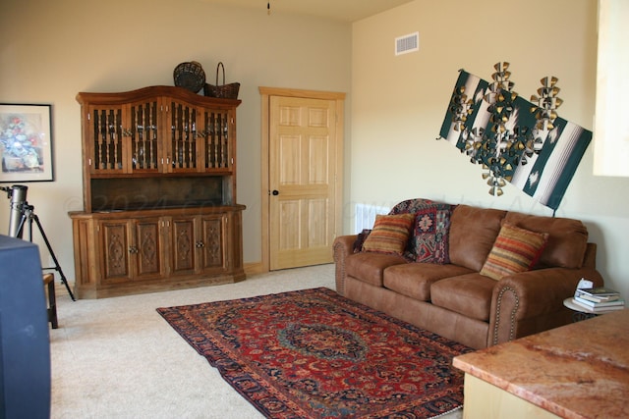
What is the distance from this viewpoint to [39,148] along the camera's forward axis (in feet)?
16.7

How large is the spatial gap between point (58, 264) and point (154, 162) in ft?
4.35

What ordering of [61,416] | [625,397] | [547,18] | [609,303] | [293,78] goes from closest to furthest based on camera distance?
[625,397] < [61,416] < [609,303] < [547,18] < [293,78]

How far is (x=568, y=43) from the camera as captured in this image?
4.21 meters

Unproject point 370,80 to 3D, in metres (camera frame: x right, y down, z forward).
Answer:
(0.68, -1.58, 6.52)

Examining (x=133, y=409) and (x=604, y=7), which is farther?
(x=133, y=409)

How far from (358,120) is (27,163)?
3.78 metres

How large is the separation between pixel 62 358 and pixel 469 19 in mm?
4520

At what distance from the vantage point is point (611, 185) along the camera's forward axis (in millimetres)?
3959

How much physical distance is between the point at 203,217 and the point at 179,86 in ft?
4.50

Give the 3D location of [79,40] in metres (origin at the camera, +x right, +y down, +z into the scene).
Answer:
(-2.32, -1.66, 5.22)

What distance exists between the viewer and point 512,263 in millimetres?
3879

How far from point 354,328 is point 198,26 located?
145 inches

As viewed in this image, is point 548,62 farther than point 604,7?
Yes

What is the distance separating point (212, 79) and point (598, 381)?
5263mm

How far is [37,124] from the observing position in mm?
5074

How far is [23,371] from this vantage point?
817mm

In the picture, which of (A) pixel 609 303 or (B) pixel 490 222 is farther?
(B) pixel 490 222

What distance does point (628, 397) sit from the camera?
128 cm

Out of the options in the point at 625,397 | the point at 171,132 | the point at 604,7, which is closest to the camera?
the point at 604,7

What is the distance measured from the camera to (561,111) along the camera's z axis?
169 inches

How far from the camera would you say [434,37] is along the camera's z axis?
5.50m

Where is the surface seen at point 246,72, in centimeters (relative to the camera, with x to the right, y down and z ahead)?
(-79, -159, 612)
